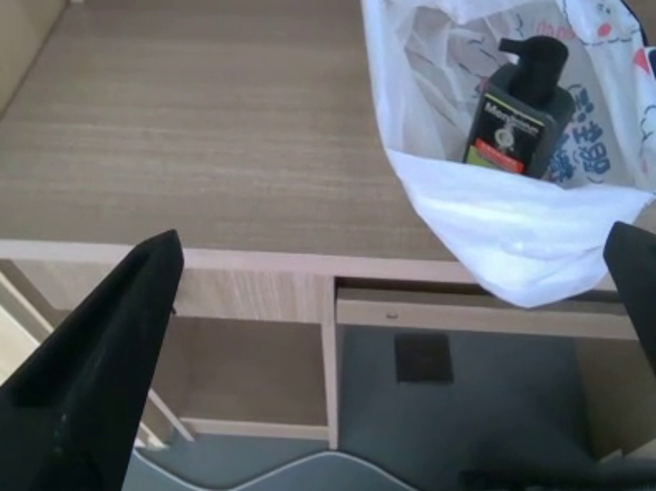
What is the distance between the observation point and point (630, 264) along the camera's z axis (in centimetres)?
11.8

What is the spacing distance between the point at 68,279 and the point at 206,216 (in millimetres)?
160

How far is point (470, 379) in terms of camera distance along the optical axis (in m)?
1.102

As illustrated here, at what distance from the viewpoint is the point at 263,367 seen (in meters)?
0.989

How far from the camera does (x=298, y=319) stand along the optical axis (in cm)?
54.8

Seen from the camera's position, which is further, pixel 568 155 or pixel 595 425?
pixel 595 425

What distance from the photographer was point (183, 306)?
0.530m

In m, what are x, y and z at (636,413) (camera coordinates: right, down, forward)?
(0.502, 0.274, 0.867)

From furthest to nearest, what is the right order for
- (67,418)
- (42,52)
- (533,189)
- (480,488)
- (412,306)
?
1. (480,488)
2. (42,52)
3. (412,306)
4. (533,189)
5. (67,418)

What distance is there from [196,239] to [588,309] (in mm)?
367

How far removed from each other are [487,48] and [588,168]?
7.33 inches

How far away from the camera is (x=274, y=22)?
0.607m

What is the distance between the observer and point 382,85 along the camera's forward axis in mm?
382

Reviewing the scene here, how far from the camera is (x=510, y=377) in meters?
1.102

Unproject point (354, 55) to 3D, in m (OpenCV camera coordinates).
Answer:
(0.027, -0.195, 0.572)

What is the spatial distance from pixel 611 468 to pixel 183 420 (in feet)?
2.604

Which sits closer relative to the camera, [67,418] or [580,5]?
[67,418]

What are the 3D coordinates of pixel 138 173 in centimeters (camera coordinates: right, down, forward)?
(-16.1, -6.1, 47.2)

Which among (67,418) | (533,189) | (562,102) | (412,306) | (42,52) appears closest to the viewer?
(67,418)

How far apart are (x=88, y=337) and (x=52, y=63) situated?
0.552m

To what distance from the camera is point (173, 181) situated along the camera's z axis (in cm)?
46.7

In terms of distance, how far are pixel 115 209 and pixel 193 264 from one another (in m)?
0.079
